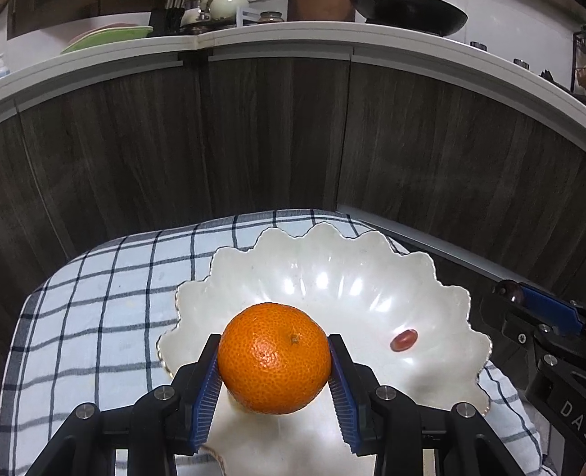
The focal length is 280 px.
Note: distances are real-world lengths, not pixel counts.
Measure the straight-line distance from point x=374, y=343 to point x=250, y=322. Tell me briefly. 21 cm
Looking at this photo, what's the depth of point x=250, y=322? Tell me briefly. About 10 cm.
What's the distance to point x=449, y=187 from the camera position? Tell me briefly. Close to 46 cm.
